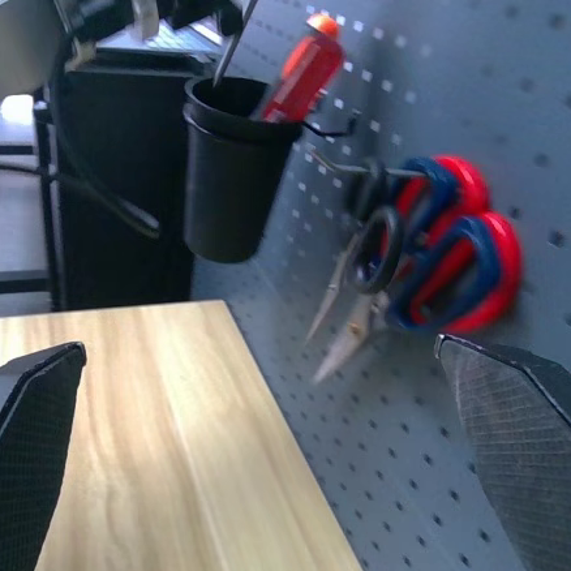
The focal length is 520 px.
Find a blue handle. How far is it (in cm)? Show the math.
Pixel: (469, 228)
Endpoints: (393, 325), (493, 241)
Size in pixels = sqrt((493 - 393)^2 + (325 - 241)^2) = 131 px
True size: about 6.1 cm
Distance = focal length * true size / size in pixels = 520 * 6.1 / 131 = 24.2 cm
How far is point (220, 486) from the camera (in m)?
0.410
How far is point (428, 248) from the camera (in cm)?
24.7
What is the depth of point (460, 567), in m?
0.273
